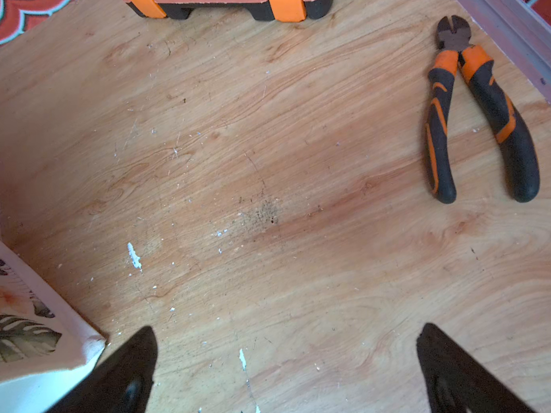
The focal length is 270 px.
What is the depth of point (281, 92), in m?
0.27
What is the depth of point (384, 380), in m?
0.18
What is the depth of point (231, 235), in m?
0.24
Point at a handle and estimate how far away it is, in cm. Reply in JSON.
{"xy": [505, 119], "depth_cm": 19.5}
